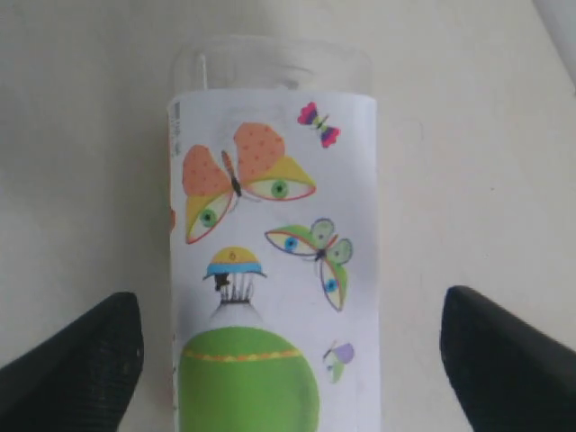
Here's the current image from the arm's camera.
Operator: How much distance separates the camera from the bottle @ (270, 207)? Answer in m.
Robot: Close to 0.114 m.
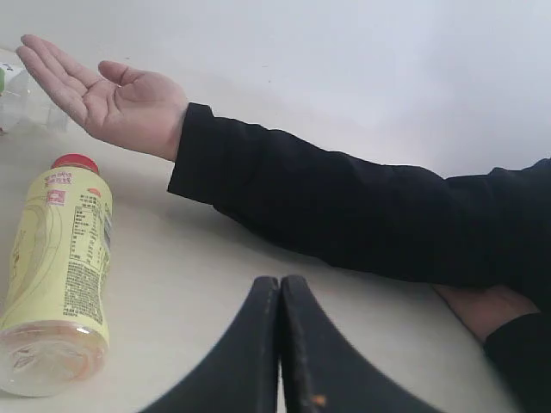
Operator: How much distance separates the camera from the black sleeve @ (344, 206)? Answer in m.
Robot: Close to 0.386 m.
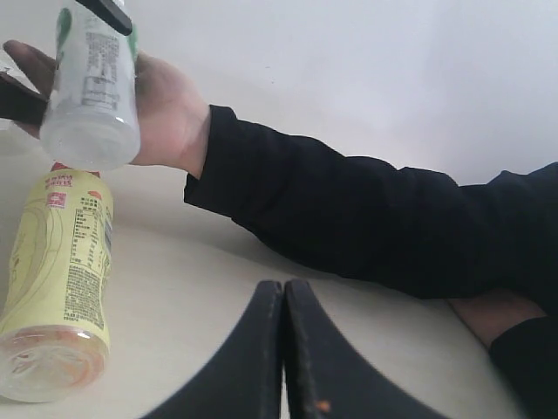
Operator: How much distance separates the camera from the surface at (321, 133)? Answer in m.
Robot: Close to 0.688 m.
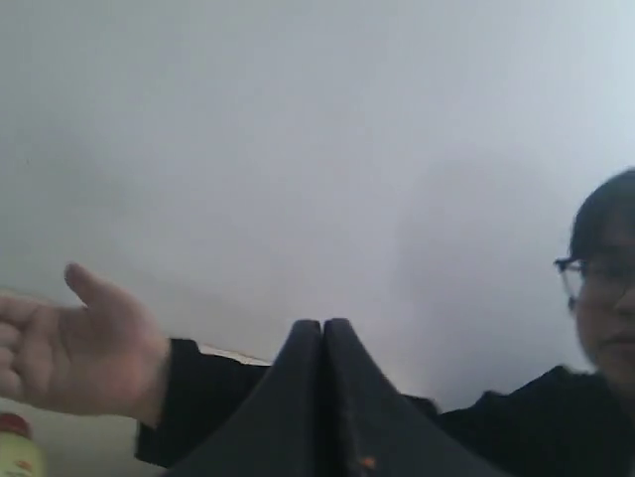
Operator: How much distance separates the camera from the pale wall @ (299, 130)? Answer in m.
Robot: Close to 0.633 m.
